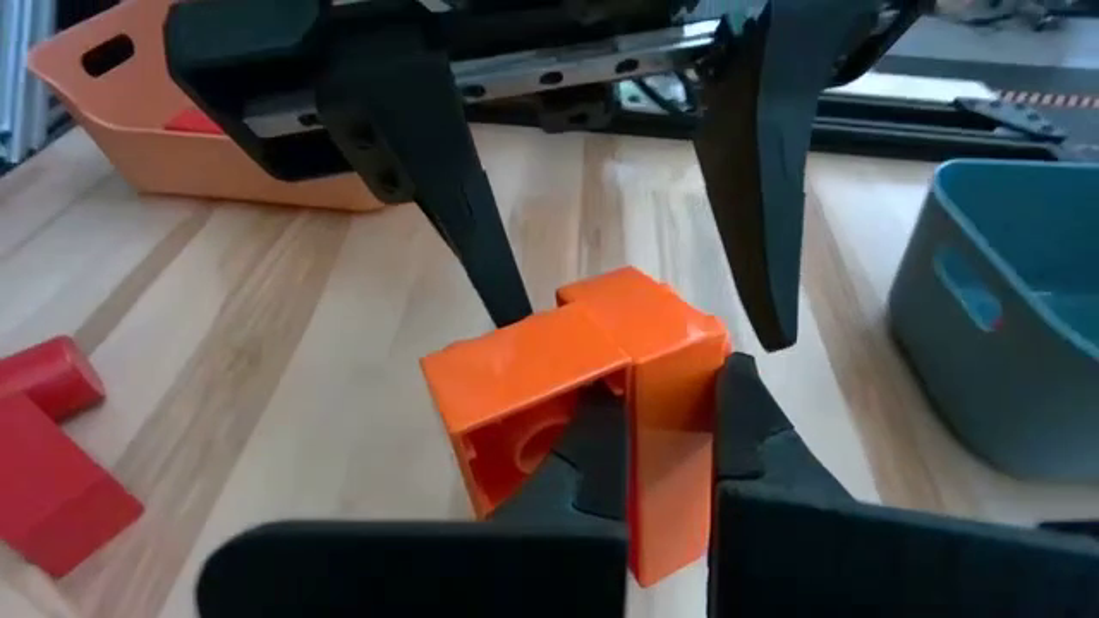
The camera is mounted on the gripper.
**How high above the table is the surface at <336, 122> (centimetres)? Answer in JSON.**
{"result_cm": 14.9}

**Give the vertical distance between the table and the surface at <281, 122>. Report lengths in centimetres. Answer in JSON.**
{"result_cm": 14.1}

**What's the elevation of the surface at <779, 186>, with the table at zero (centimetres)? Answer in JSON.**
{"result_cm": 14.1}

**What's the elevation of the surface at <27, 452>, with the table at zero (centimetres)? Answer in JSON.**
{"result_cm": 3.0}

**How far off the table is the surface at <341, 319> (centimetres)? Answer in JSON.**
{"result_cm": 0.0}

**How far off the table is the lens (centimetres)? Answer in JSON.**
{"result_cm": 20.7}

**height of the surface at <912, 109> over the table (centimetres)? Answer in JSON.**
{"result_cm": 2.2}

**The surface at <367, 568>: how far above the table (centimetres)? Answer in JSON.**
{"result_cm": 17.0}

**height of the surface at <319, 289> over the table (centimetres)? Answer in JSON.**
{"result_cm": 0.0}

